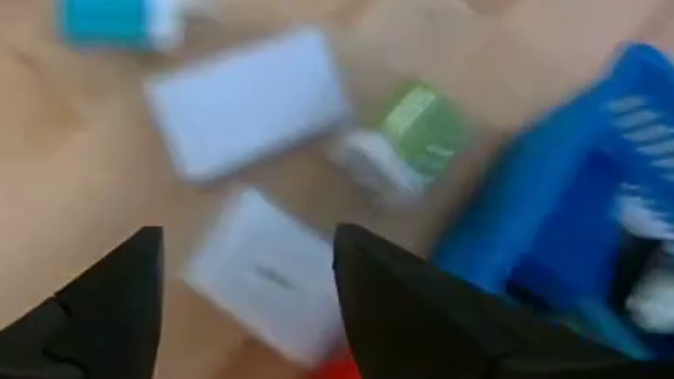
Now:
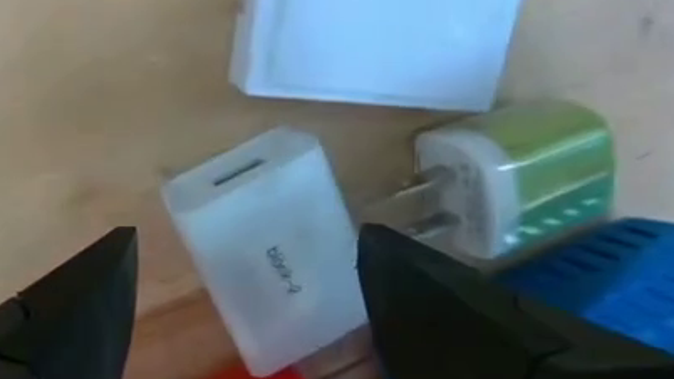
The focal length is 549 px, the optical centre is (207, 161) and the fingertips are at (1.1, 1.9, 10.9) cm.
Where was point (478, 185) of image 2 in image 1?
[370, 163]
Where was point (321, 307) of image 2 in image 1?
[317, 299]
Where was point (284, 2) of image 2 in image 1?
[190, 123]
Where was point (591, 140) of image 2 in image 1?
[425, 100]
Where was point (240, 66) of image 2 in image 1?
[183, 168]
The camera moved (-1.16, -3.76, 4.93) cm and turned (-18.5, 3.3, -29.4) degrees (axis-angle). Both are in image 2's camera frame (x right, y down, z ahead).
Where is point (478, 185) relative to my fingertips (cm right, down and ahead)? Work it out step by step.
Match in image 1: (370, 163)
Lens distortion: small
Corrected for the turn = (370, 163) rotated by (18.5, -3.3, 29.4) degrees = (364, 64)
Shift in y = 64 - 185 = -121 px
Pixels from centre = 64 - 161 = -97 px
Depth = (focal length · move down - pixels from centre · move ahead) / shift = (549 · (-3.76) - (-97) · 4.93) / (-121) = (-2064.24 - (-478.21)) / (-121) = -1586.03 / (-121) = 13.1 cm
Right of the camera = (x - centre x) · depth / focal length = (478 - 207) · 13.1 / 549 = 6.5 cm
Down from the camera = (y - centre y) · depth / focal length = (185 - 161) · 13.1 / 549 = 0.6 cm
From the fingertips = (right, down, depth) - fingertips = (6.5, 0.6, 13.1) - (1.1, 1.9, 10.9) = (5.4, -1.3, 2.2) cm
Between the fingers? no
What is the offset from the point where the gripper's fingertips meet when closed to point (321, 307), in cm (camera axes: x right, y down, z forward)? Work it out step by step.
Match in image 1: (317, 299)
Lens distortion: small
Corrected for the turn = (317, 299) rotated by (18.5, -3.3, 29.4) degrees = (247, 152)
Shift in y = 152 - 307 = -155 px
Pixels from centre = 152 - 161 = -9 px
Depth = (focal length · move down - pixels from centre · move ahead) / shift = (549 · (-3.76) - (-9) · 4.93) / (-155) = (-2064.24 - (-44.37)) / (-155) = -2019.87 / (-155) = 13.0 cm
Right of the camera = (x - centre x) · depth / focal length = (321 - 207) · 13.0 / 549 = 2.7 cm
Down from the camera = (y - centre y) · depth / focal length = (307 - 161) · 13.0 / 549 = 3.5 cm
From the fingertips = (right, down, depth) - fingertips = (2.7, 3.5, 13.0) - (1.1, 1.9, 10.9) = (1.6, 1.6, 2.1) cm
Between the fingers? no
